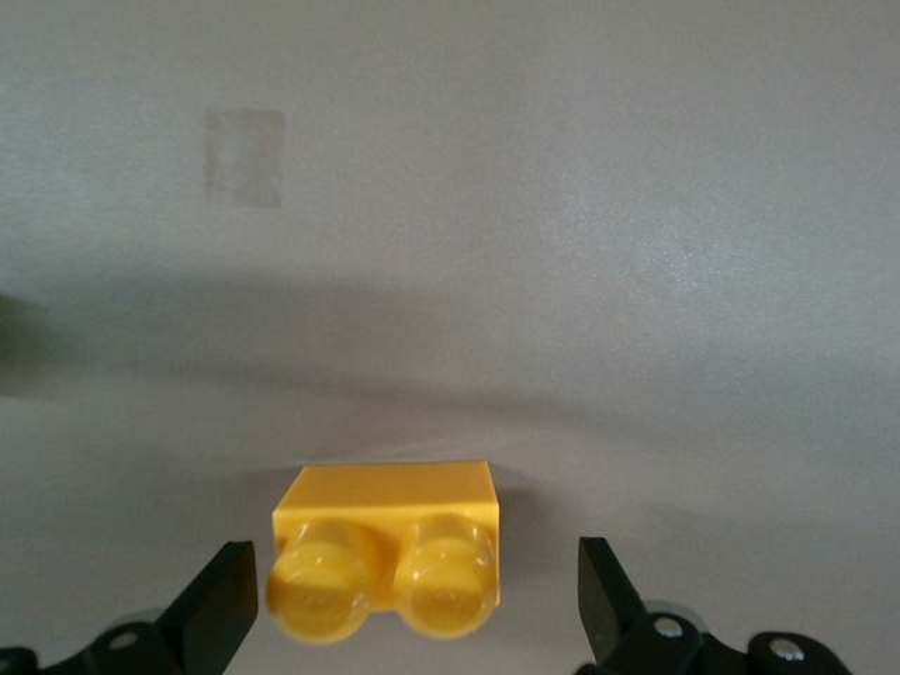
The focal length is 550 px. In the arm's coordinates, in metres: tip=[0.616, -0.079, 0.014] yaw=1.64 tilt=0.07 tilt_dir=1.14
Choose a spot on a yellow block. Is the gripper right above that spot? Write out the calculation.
Yellow block: pixel (387, 553)
Going straight down, the gripper lands at: (420, 549)
Offset right in the picture ≈ -0.008 m
Offset up in the picture ≈ 0.008 m
Picture right, in the arm's axes = (cos(yaw), sin(yaw)) = (cos(1.64), sin(1.64)) = (-0.069, 0.998)
Picture up, in the arm's axes = (-sin(yaw), cos(yaw)) = (-0.998, -0.069)
Move = offset right × picture right + offset up × picture up = -0.008 × (-0.069, 0.998) + 0.008 × (-0.998, -0.069) = (-0.007, -0.009) m
Goal = tip + move = (0.616, -0.079) + (-0.007, -0.009) = (0.609, -0.088) m
Length of the move = √((-0.007)² + (-0.009)²) = 0.011 m
Lined up (within 0.02 m)? 0.011 < 0.02, so yes
